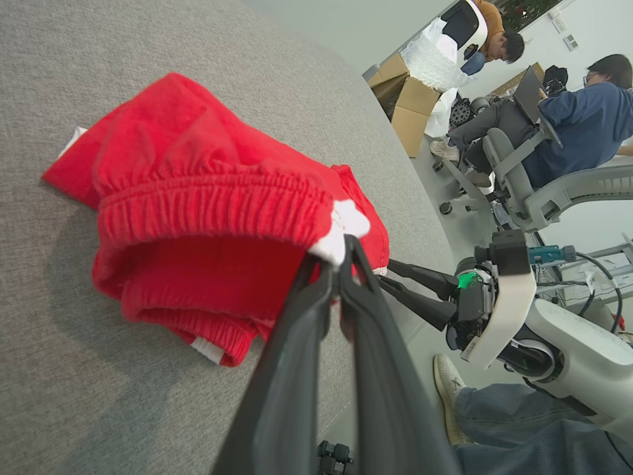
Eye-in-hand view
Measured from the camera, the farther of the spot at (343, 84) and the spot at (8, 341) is the spot at (343, 84).
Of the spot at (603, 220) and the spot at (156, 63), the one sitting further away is the spot at (603, 220).
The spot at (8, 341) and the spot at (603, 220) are 3475 millimetres apart.
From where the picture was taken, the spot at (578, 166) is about 1321 millimetres away.
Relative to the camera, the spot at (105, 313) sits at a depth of 154 millimetres.
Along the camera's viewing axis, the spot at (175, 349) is 173 millimetres out.
